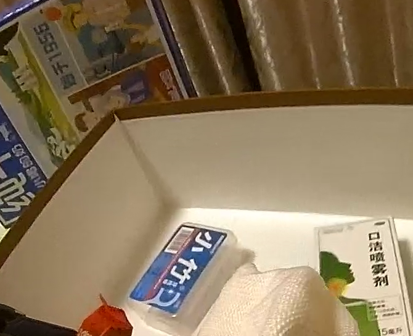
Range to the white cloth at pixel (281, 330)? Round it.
0.12 m.

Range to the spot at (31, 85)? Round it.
0.45 m.

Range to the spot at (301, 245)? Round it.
0.35 m.

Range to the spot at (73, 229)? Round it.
0.35 m.

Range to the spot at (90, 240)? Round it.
0.37 m.

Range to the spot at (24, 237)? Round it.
0.31 m.

